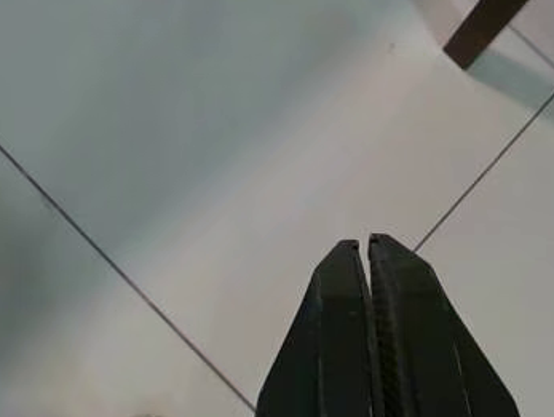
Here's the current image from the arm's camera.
How far does the surface at x=313, y=393 lie from the point of view of this shot? In millimetres, please.
Answer: 74mm
Determine whether the surface at x=106, y=224 is positioned at a distance of less than 300mm from the camera.
Answer: No
Determine the additional camera distance of the surface at x=487, y=123 over the surface at x=348, y=294. In millimetres, please.
Answer: 692mm
Let me know the depth of the surface at x=489, y=168. In millimetres, please.
Answer: 764mm
How far does the surface at x=511, y=37 lie from the point of view of this shot? In millimetres, please.
Answer: 815mm
Can you tell how far the surface at x=526, y=123 is from the camera? In millimetres, please.
Answer: 787mm
Now find how far the surface at x=313, y=393 is from the surface at x=348, y=294. In millimetres, please.
Answer: 18mm
